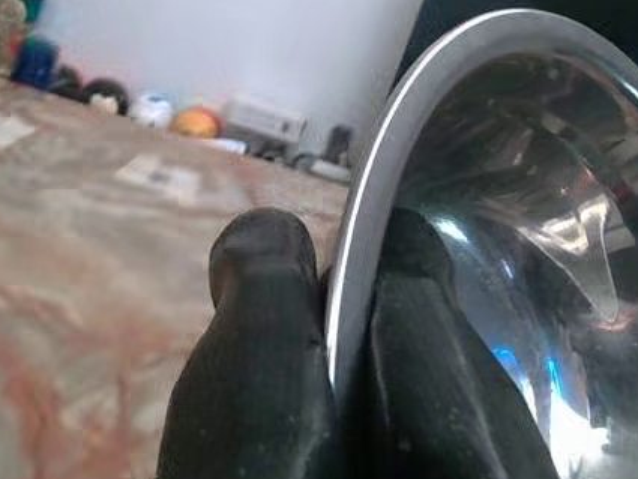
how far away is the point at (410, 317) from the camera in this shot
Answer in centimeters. I'd estimate 7.0 cm.
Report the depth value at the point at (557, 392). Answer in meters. Roughly 0.169 m from the viewpoint.
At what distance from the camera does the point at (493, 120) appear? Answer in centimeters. 13.6 cm, roughly.
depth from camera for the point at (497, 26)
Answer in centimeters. The camera is 10.6 cm from the point at (497, 26).
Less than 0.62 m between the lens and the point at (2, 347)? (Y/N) Y
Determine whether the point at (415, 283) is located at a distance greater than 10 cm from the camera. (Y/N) N
